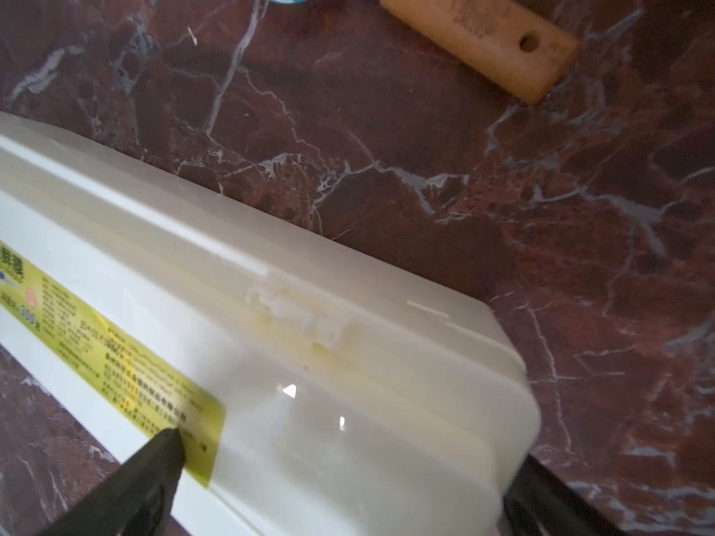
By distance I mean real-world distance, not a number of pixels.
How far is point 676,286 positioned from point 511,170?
7.5cm

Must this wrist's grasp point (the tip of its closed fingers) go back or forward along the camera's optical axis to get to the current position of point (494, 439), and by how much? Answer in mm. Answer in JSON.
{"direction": "back", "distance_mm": 19}

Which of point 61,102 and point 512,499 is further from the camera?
point 61,102

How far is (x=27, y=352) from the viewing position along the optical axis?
12.5 centimetres

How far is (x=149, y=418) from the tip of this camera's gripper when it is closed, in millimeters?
62

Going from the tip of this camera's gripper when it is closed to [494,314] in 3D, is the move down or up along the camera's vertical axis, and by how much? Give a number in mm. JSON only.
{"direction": "up", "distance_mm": 31}

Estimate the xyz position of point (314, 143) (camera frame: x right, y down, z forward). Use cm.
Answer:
(-2.5, -6.5, 16.8)

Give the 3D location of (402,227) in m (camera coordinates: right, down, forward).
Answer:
(0.022, -0.020, 0.159)

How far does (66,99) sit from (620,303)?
388mm

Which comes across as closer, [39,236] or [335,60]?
[39,236]

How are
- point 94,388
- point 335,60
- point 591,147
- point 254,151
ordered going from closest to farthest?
point 94,388 < point 591,147 < point 335,60 < point 254,151

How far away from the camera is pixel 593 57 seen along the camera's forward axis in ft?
0.428

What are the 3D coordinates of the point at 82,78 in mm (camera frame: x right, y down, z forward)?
(-218, -140, 218)

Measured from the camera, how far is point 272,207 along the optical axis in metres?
0.180

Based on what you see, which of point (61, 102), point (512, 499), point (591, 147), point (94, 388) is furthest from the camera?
point (61, 102)

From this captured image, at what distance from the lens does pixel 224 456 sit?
3.29 inches

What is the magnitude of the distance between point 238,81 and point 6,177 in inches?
4.83

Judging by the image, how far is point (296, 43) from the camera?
6.48 inches

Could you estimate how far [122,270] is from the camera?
0.092m

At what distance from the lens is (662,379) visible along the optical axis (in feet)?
0.444

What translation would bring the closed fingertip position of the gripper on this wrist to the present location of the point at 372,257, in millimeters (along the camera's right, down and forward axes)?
(16, -57, 70)

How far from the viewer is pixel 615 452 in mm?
143

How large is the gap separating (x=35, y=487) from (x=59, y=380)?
0.368 metres

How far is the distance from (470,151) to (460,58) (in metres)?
0.036

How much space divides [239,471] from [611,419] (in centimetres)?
15.5

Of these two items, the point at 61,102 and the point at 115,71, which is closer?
the point at 115,71

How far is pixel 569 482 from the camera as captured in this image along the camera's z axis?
0.490 ft
